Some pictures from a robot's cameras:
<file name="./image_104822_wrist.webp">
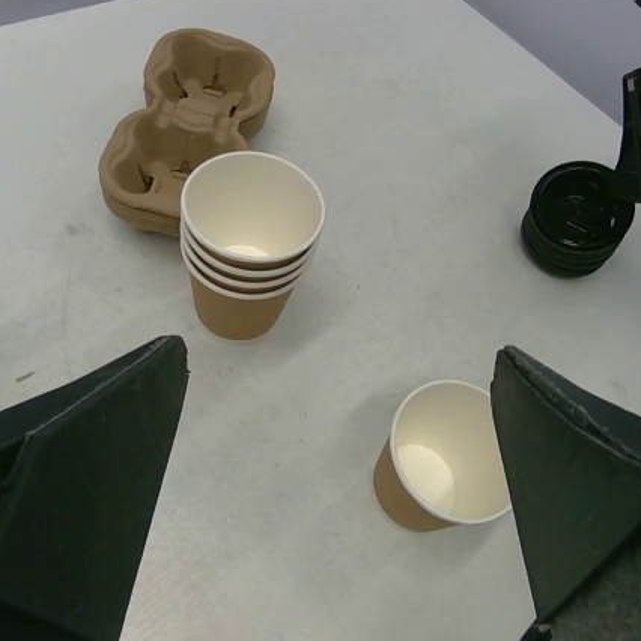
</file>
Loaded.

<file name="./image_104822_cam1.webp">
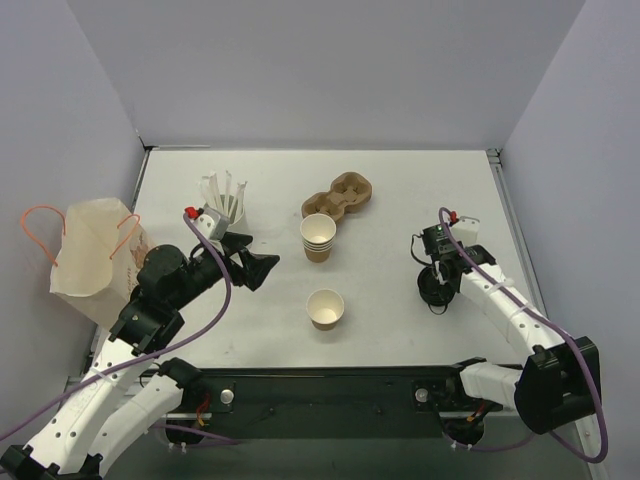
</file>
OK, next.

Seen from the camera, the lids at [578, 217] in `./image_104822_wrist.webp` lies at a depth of 556 mm.
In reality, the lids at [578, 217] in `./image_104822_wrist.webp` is 89 mm wide.
